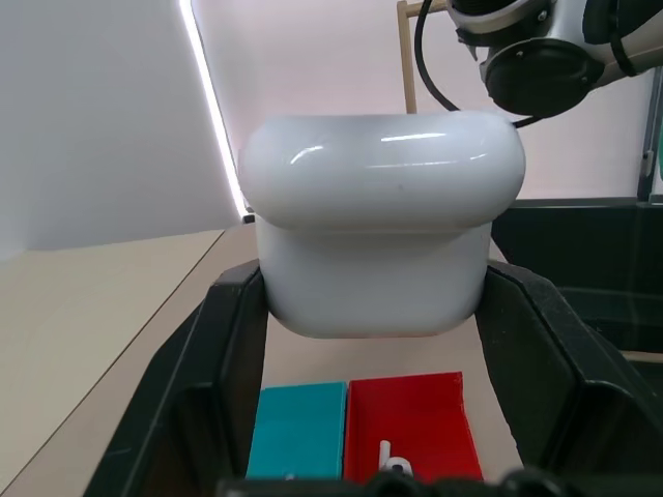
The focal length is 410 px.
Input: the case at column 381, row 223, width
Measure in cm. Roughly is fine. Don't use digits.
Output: five centimetres
